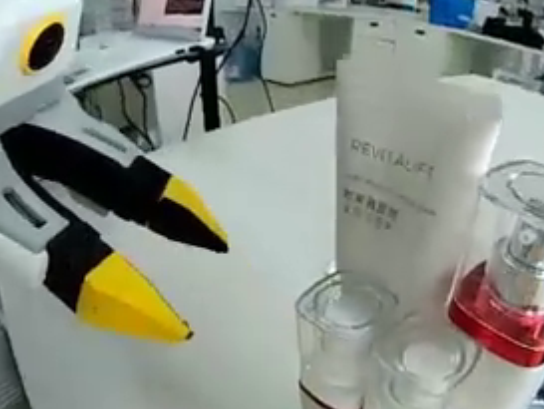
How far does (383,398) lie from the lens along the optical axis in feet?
0.36

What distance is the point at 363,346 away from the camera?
118 millimetres

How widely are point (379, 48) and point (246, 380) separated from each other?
286.5cm

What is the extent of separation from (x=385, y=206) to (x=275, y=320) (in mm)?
180

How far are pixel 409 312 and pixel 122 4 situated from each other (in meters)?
5.96

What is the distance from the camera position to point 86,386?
0.25m

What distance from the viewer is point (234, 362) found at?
0.26 metres

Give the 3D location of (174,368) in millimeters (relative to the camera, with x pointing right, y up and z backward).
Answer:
(-68, -104, -261)

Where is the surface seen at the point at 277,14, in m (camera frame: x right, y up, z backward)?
(-0.024, 1.670, -3.474)

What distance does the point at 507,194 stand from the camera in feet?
0.33

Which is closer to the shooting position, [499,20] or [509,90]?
[509,90]

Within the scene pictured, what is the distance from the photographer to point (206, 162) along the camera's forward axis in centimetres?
54.7

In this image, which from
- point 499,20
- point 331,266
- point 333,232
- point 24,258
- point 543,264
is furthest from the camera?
point 499,20

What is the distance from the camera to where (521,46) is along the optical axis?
78.61 inches

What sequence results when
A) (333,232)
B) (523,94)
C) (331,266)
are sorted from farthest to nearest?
1. (523,94)
2. (333,232)
3. (331,266)

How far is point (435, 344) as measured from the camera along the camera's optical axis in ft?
0.37

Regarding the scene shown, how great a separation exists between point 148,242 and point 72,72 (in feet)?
1.30

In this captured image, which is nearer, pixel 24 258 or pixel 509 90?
pixel 24 258

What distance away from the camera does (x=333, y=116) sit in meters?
0.69

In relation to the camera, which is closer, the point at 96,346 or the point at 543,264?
the point at 543,264

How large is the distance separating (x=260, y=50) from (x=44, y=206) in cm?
399.6

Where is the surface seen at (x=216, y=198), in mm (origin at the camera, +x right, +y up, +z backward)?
(-61, 8, -458)

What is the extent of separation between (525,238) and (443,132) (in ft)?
0.12
